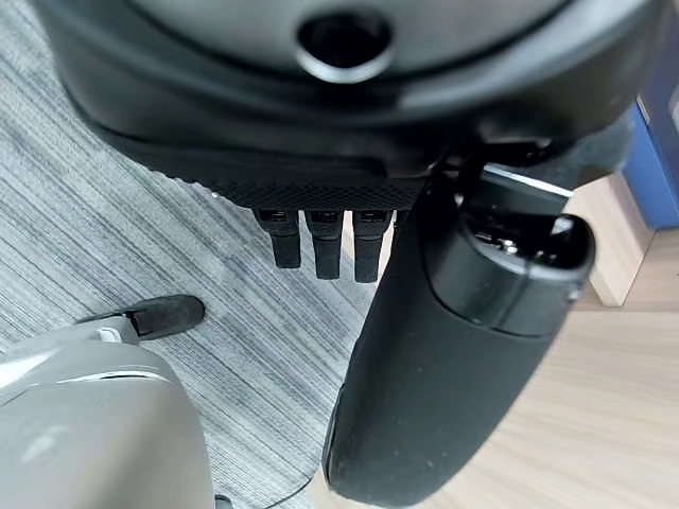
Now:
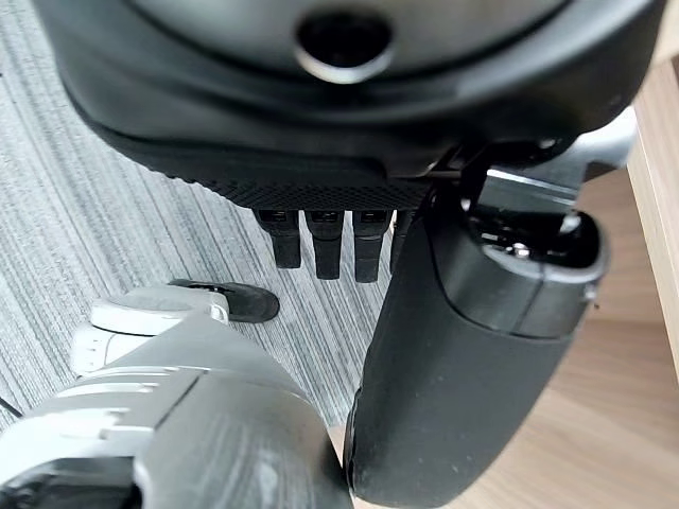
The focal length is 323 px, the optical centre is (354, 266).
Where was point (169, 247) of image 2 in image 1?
[52, 297]
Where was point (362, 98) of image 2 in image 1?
on the gripper
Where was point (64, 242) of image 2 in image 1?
out of view
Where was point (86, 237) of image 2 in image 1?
out of view
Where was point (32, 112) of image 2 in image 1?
out of view
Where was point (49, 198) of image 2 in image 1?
out of view
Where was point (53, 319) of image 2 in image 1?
out of view
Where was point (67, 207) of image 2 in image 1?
out of view
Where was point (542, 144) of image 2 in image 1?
on the gripper
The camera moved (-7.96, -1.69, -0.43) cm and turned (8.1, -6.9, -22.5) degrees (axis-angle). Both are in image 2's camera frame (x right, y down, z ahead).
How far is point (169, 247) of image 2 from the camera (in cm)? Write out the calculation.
Same point in image 1: (52, 297)
Lens distortion: small
Corrected for the turn = (52, 297) rotated by (-8.1, 6.9, 22.5) degrees = (119, 237)
Disparity in x = 119 - 169 = -50 px
Pixels from centre = 119 - 354 = -235 px
Depth = (focal length * move right - pixels from centre * move ahead) / disparity = (323 * (-7.96) - (-235) * (-0.43)) / (-50) = (-2571.08 - 101.05) / (-50) = -2672.13 / (-50) = 53.4 cm
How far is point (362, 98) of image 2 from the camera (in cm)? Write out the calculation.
Same point in image 1: it moves with the camera, so can't triangulate
Estimated depth ≈ 4.5 cm
